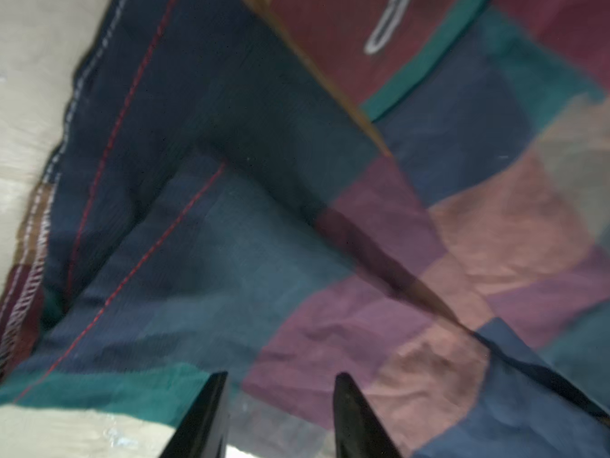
depth at the spot at pixel (217,153): 95 mm.
depth at the spot at pixel (506,275): 136 mm.
depth at the spot at pixel (208,69): 86 mm.
